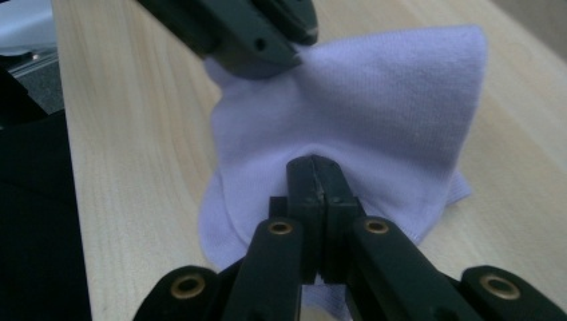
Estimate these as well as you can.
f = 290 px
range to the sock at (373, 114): 9 cm
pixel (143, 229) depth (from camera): 12 cm
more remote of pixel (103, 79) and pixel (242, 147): pixel (103, 79)
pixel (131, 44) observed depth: 17 cm
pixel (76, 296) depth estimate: 17 cm
